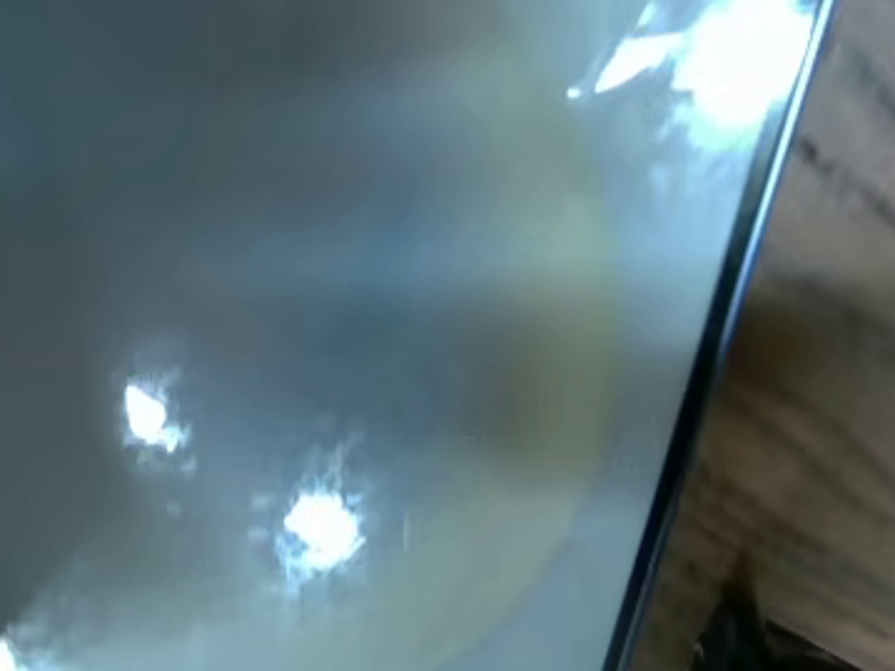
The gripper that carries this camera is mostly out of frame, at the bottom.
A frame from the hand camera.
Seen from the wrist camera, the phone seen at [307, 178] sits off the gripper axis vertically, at 6 cm up.
